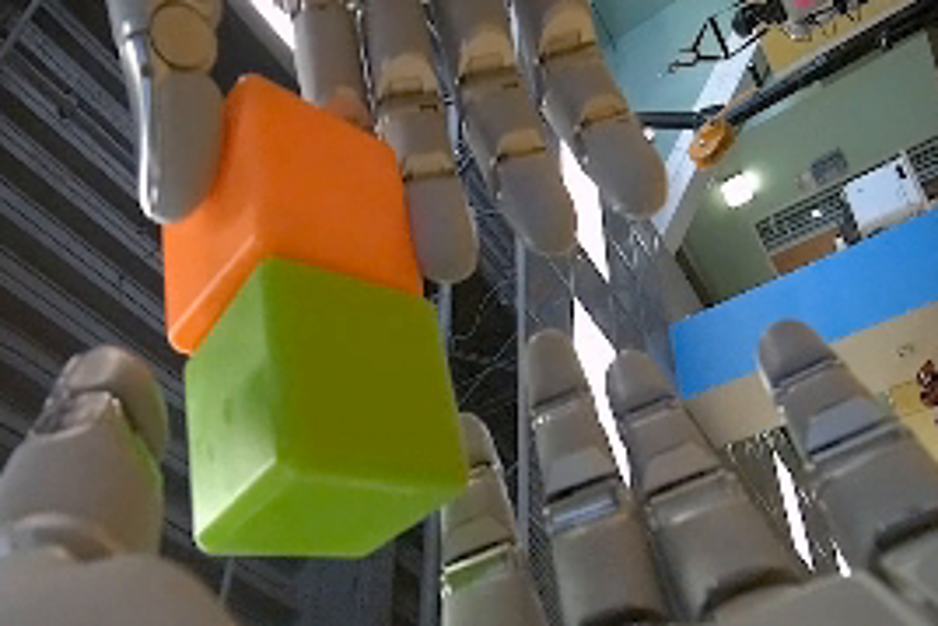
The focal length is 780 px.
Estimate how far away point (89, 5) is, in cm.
341.4
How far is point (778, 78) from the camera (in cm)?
252.5
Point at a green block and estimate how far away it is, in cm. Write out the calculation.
Location: (320, 403)
Opposite edges: (187, 407), (453, 407)
Size in pixels = 453 - 187 = 266 px
True size ≈ 5.7 cm
Distance from the camera = focal length × true size / size in pixels = 780 × 5.7 / 266 = 16.7 cm
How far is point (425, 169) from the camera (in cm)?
19.8
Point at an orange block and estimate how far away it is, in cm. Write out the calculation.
Location: (306, 197)
Opposite edges: (167, 227), (398, 169)
Size in pixels = √((398 - 167)² + (227 - 169)²) = 238 px
True size ≈ 5.6 cm
Distance from the camera = focal length × true size / size in pixels = 780 × 5.6 / 238 = 18.4 cm
